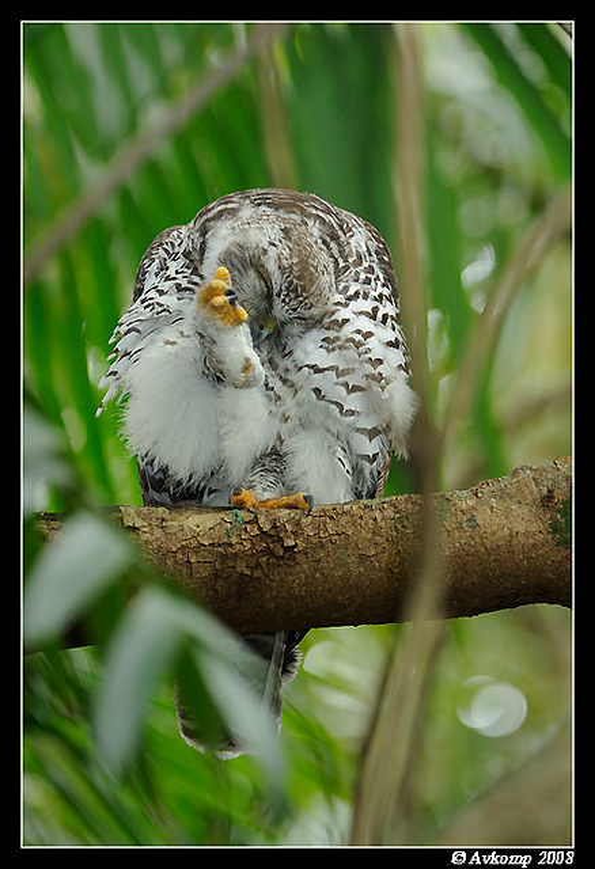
How far is the tree branch at (367, 551) from where the picture was taken?
A) 1033mm
B) 2459mm
C) 1594mm
A)
How wide is the tree branch at (367, 551), so I know how far to open the claw?
A) 47mm
B) 93mm
B)
The owl at (265, 372): how wide?
A) 253mm
B) 133mm
A)
